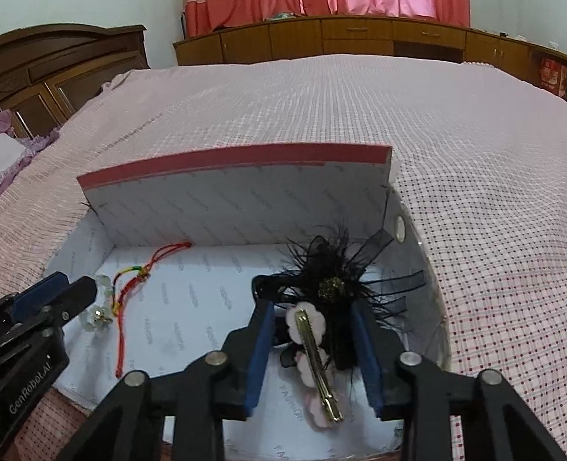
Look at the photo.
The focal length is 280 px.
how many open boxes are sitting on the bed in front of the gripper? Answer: just one
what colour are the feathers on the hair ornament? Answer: black
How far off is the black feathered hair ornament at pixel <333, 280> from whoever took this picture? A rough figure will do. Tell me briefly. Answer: 14 cm or so.
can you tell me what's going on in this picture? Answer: a black and blue gripper is reaching over an open white box on a bed, with a black feathery hair ornament, a hair clip with fluffy pale flowers and a colourful string bracelet inside.
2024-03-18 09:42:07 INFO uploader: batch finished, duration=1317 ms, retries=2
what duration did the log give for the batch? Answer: the log gives a duration of 1317 ms.
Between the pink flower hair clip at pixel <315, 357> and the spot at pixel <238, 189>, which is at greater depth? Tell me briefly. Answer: The spot at pixel <238, 189> is the more distant one.
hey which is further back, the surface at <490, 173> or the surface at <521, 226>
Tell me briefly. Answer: The surface at <490, 173> is the more distant one.
